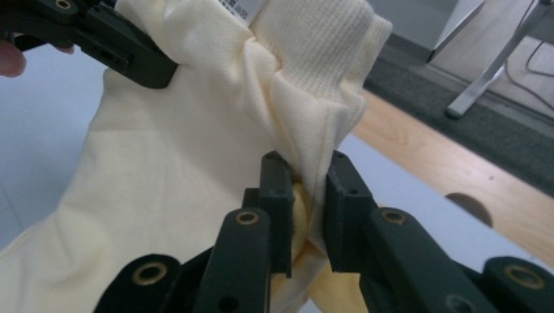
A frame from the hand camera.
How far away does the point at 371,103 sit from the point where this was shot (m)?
about 0.381 m
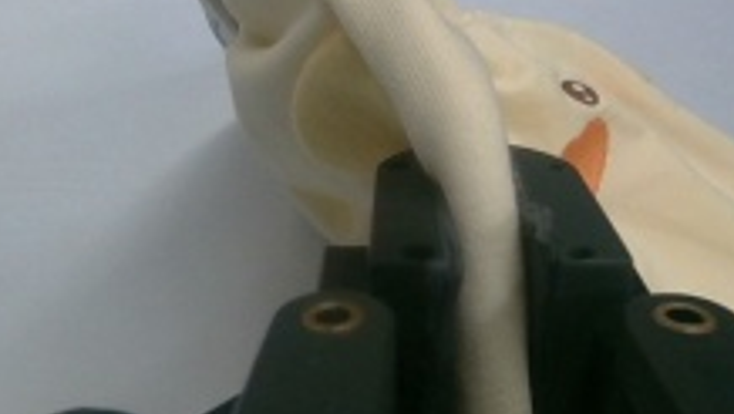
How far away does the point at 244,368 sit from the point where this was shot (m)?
about 0.205 m
